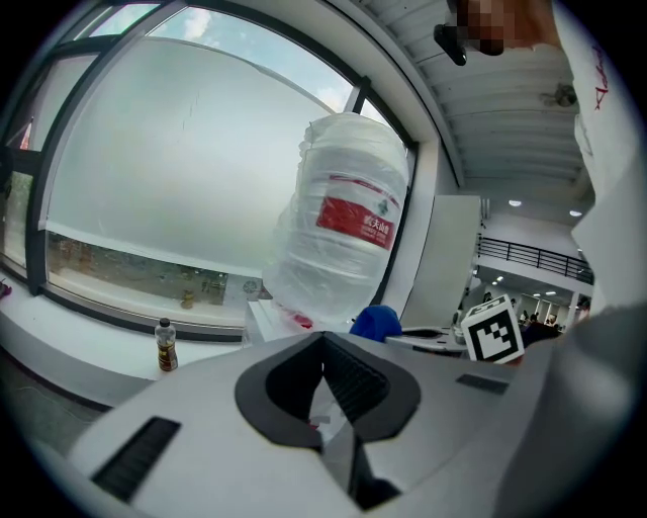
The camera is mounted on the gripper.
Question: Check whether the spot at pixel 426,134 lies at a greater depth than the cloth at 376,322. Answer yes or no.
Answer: yes

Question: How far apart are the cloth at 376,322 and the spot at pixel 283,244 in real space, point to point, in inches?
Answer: Just about 8.4 inches.

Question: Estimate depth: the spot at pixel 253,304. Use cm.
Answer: Close to 38.2 centimetres.

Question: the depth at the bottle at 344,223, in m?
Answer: Its depth is about 0.249 metres.

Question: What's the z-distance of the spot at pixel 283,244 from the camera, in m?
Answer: Somewhere near 0.281 metres.

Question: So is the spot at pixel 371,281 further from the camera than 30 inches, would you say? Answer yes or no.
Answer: no

